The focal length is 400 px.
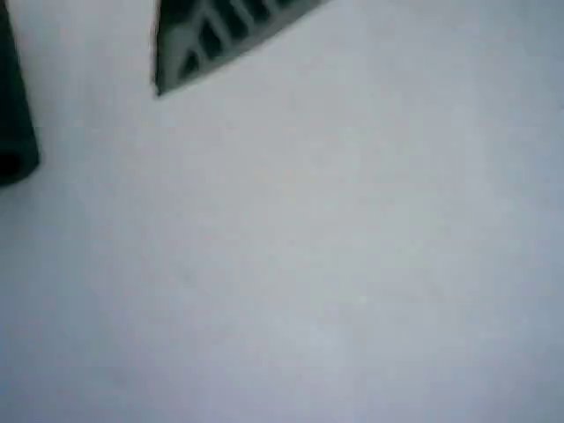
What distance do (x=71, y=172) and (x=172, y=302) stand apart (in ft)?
0.23

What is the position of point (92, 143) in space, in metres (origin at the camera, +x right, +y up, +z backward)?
(-0.075, 0.025, -0.164)

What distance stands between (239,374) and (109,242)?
3.58 inches

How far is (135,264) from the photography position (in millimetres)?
178

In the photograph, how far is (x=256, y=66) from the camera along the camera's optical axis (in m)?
0.17

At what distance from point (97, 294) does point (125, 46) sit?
105 mm

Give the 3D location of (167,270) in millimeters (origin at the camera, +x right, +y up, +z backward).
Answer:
(-49, -29, -182)

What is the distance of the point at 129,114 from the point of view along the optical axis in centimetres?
16.6

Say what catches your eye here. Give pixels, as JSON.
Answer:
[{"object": "black sleeve", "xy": [13, 123]}]

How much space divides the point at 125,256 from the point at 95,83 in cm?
7.3

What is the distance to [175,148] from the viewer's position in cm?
17.3

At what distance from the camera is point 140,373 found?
18.7 cm

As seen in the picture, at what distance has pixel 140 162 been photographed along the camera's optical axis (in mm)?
170

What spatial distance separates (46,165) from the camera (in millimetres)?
161

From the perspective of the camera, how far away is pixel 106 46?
159 mm
